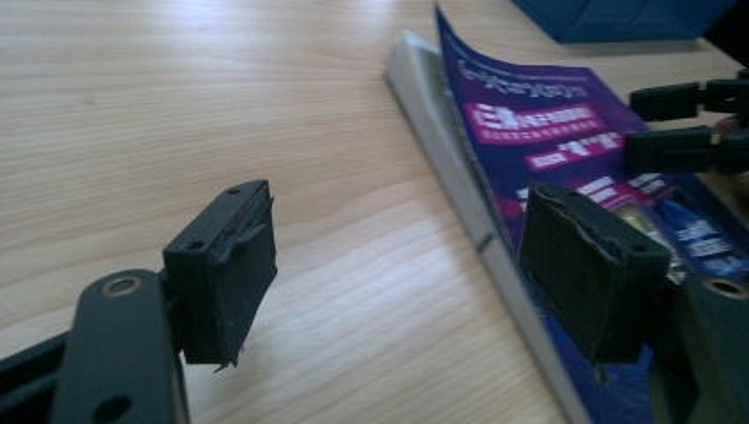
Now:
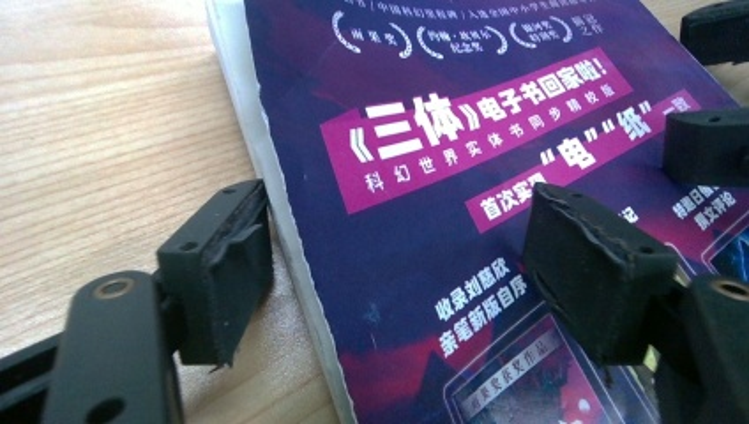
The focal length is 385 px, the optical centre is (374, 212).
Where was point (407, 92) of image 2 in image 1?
[493, 103]
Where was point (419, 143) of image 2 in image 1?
[501, 126]
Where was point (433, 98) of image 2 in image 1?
[505, 108]
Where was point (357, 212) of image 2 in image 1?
[482, 144]
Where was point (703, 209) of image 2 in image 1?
[645, 186]
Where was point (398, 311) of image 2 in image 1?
[503, 188]
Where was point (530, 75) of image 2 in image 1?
[550, 109]
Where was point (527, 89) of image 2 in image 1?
[549, 115]
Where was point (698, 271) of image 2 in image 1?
[644, 209]
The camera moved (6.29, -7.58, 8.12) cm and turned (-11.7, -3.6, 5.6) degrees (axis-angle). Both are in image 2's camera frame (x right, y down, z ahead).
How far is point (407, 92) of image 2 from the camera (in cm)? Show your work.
Match in image 1: (493, 103)
Lens distortion: small
Without the rotation = (493, 103) rotated by (11.7, 3.6, -5.6) degrees = (515, -6)
Disparity in x = 515 - 407 = 108 px
Pixels from centre = 515 - 374 = 141 px
Depth = (focal length * move right - pixels from centre * move ahead) / disparity = (385 * 6.29 - 141 * 8.12) / 108 = (2421.65 - 1144.92) / 108 = 1276.73 / 108 = 11.8 cm
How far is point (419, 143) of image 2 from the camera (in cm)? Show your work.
Match in image 1: (501, 126)
Lens distortion: small
Without the rotation = (501, 126) rotated by (11.7, 3.6, -5.6) degrees = (525, 20)
Disparity in y = 20 - 143 = -123 px
Pixels from centre = 20 - 212 = -192 px
Depth = (focal length * move down - pixels from centre * move ahead) / disparity = (385 * (-7.58) - (-192) * 8.12) / (-123) = (-2918.3 - (-1559.04)) / (-123) = -1359.26 / (-123) = 11.1 cm
